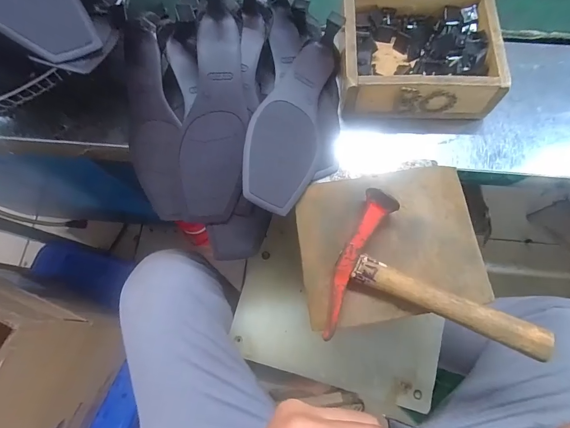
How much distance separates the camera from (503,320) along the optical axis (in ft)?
0.993

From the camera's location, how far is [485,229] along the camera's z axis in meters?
0.854

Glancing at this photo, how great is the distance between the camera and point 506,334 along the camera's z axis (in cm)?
29.9

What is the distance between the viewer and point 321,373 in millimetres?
453

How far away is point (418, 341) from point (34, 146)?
96.7 centimetres

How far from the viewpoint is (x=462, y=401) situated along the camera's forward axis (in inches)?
16.52

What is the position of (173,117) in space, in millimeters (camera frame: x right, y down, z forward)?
(-131, -114, 404)

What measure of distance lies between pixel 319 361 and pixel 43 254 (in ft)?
2.811

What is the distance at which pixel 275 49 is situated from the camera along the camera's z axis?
40.8cm

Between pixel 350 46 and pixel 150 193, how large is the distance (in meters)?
0.289

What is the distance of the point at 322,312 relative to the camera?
1.081 feet

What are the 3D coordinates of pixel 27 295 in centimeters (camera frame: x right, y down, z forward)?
(-47.1, 14.9, 63.4)

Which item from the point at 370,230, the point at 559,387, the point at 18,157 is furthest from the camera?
the point at 18,157

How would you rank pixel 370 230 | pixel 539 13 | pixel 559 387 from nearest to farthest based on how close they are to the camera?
pixel 370 230 < pixel 559 387 < pixel 539 13

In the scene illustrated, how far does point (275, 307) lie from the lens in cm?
48.7

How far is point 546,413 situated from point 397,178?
0.326 m

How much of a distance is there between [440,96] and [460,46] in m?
0.075

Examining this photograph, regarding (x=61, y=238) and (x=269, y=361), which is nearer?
(x=269, y=361)

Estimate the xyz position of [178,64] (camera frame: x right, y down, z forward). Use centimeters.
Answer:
(-12.6, -17.7, 40.3)

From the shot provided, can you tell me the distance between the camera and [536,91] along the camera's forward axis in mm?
424

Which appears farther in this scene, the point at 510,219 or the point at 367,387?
the point at 510,219

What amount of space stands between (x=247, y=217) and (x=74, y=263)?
0.802 meters

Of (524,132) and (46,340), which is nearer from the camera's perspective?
(524,132)
